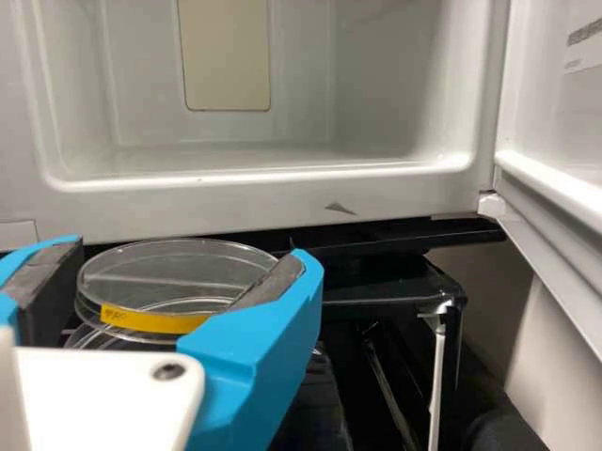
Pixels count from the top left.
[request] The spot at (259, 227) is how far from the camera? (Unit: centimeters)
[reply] ~25.6 centimeters
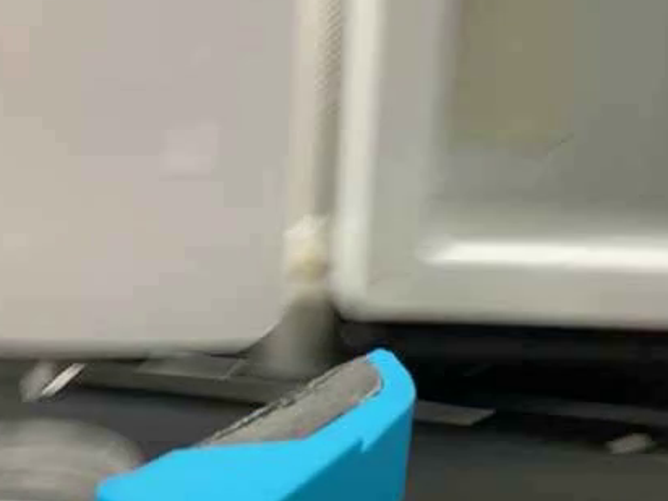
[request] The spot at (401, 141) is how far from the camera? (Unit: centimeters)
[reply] ~33.9 centimeters
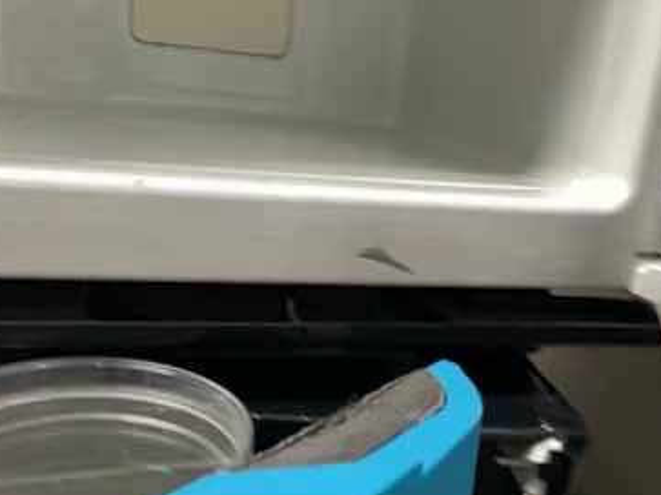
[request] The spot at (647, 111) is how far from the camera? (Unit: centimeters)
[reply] ~29.8 centimeters
